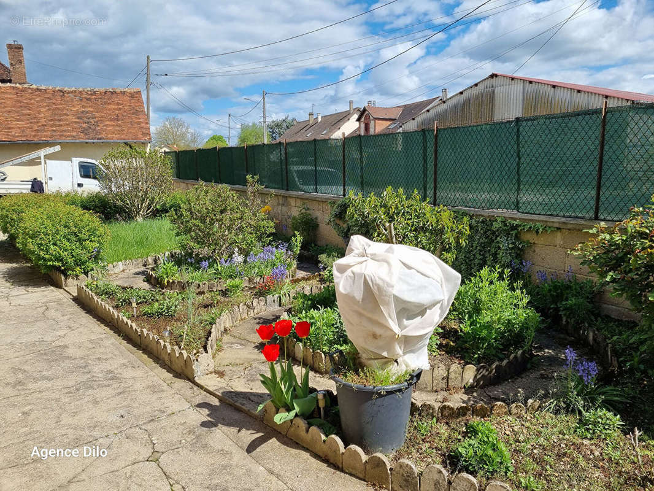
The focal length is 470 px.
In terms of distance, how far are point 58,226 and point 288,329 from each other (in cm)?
655

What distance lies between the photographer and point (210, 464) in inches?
130

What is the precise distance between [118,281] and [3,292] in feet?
6.30

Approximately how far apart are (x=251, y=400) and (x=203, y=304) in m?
2.84

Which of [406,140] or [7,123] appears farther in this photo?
[7,123]

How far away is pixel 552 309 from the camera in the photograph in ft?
18.0

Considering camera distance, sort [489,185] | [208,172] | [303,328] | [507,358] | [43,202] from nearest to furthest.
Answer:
[303,328] < [507,358] < [489,185] < [43,202] < [208,172]

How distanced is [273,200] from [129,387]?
27.7ft

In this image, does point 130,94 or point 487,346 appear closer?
point 487,346

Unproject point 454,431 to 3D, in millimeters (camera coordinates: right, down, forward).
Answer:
(915, 1328, 3373)

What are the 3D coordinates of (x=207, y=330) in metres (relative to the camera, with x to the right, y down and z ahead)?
(-1.43, 1.02, 5.64)

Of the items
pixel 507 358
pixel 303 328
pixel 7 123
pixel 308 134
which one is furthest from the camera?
pixel 308 134

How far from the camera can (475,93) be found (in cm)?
2086

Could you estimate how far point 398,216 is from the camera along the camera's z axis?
5504mm

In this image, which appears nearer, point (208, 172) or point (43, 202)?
point (43, 202)

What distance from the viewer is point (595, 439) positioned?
3.22 meters

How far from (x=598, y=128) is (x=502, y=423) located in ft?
12.8

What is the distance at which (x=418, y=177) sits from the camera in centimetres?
809

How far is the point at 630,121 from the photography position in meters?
5.23

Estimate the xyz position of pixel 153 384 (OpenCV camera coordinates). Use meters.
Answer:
(-1.69, 1.35, 4.60)

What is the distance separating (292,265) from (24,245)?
5.19m

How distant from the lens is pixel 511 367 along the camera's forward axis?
433cm

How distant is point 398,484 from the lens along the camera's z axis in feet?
9.52
